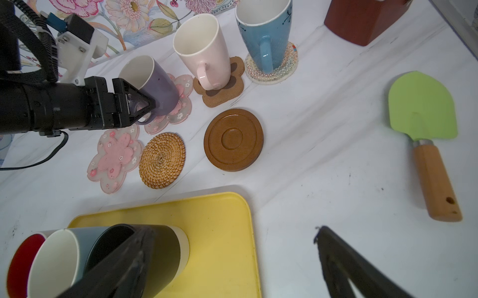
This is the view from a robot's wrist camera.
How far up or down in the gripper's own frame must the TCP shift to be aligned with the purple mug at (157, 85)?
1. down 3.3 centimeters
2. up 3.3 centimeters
2

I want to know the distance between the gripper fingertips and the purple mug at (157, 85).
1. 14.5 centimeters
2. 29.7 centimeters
2

